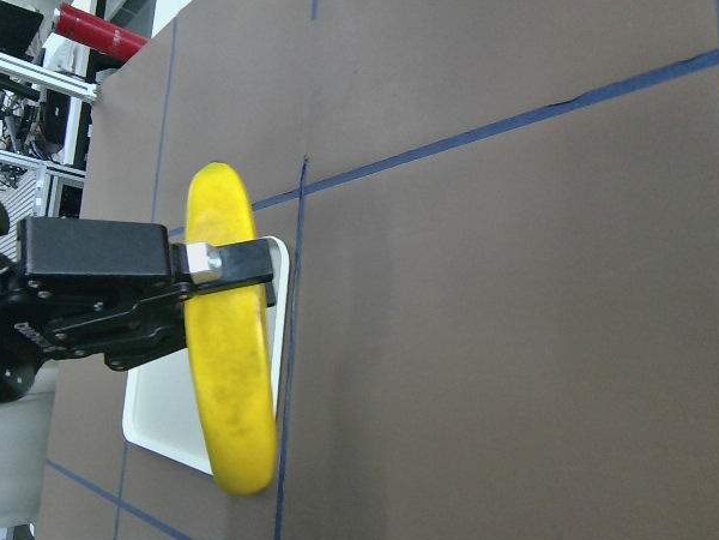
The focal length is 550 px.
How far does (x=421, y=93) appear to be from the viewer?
0.49 metres

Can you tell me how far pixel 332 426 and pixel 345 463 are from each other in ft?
0.12

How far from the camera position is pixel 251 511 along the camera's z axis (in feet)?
1.92

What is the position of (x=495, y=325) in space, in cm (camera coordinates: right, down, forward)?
(9.9, 4.0, 40.1)

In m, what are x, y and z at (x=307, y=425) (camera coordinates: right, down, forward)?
(-0.051, 0.151, 0.540)

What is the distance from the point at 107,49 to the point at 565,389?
1216 mm

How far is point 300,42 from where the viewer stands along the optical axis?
0.65m

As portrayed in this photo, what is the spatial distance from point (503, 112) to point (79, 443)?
93.9cm

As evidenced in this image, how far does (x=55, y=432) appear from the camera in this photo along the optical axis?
109.9 centimetres

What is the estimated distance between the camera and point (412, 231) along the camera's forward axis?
1.560 feet

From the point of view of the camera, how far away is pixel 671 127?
0.33 metres

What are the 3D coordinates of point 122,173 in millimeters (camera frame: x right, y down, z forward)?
(-445, -181, 1043)

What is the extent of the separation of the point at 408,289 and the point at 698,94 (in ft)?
0.81

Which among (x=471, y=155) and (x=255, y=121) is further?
(x=255, y=121)

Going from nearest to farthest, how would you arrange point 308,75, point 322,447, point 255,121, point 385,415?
1. point 385,415
2. point 322,447
3. point 308,75
4. point 255,121

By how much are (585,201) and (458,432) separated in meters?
0.19

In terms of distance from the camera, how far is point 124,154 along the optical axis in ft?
3.46

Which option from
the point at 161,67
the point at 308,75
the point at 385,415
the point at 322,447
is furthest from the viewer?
the point at 161,67

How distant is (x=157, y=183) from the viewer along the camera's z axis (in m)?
0.91

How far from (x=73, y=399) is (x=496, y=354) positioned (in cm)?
93.4

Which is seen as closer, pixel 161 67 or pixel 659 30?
pixel 659 30

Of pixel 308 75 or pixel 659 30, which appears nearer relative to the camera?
pixel 659 30

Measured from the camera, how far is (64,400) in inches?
43.08
